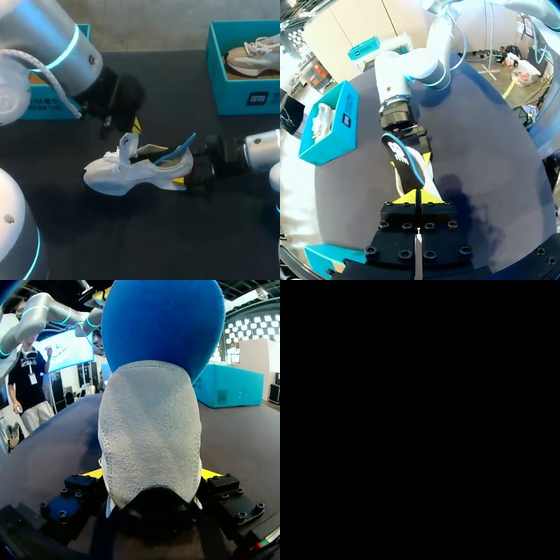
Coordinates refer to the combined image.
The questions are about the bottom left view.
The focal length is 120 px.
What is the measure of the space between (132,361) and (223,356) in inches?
263.17

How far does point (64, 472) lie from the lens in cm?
15.4

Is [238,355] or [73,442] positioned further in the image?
[238,355]

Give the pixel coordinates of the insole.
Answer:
[162, 320]

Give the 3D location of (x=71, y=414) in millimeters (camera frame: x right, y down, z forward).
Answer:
(-285, -24, 453)

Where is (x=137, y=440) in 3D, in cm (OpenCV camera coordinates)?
(-0.2, 1.2, 7.0)

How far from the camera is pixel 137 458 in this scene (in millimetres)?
69

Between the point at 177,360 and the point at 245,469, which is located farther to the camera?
the point at 245,469

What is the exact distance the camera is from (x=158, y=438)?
6.9 cm

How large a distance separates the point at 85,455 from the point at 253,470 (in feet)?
0.876

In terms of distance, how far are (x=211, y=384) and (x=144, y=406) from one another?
351 millimetres

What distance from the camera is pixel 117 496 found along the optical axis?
0.070 m

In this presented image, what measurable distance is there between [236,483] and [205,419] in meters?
0.244

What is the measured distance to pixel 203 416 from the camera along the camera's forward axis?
294 millimetres

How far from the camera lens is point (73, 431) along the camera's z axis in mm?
299

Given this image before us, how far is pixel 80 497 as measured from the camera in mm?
62

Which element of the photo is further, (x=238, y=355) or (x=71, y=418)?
(x=238, y=355)

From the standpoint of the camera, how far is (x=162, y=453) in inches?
2.67
